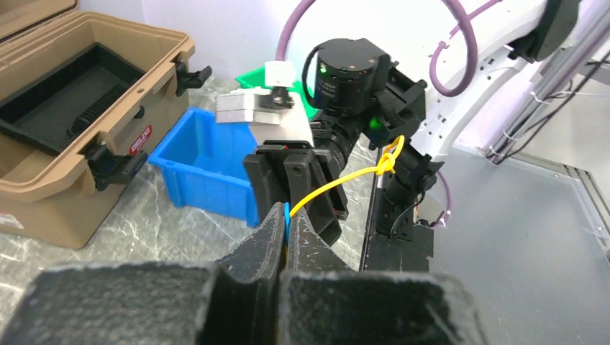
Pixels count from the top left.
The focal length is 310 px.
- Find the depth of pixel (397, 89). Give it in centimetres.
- 35.5 cm
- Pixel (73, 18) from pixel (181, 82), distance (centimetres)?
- 25.7 cm
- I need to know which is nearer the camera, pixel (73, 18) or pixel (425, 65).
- pixel (425, 65)
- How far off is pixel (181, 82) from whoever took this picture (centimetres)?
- 59.7 cm
